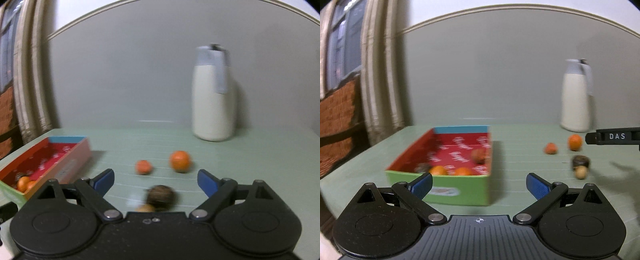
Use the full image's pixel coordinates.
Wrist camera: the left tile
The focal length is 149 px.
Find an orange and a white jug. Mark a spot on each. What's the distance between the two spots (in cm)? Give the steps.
Orange: pixel (179, 161), depth ≈ 27.4 cm
White jug: pixel (213, 96), depth ≈ 35.2 cm
Gap across the image ≈ 18.0 cm
Depth gap = 35.2 − 27.4 = 7.8 cm
Straight-line distance = √(gap across the image² + depth gap²) = √(18.0² + 7.8²) = 19.6 cm
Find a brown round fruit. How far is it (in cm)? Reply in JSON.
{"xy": [161, 197], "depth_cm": 20.0}
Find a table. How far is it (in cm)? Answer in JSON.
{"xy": [260, 160], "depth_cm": 28.8}
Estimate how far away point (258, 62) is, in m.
0.383
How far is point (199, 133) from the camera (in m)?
0.419
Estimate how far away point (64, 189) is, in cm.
7.8
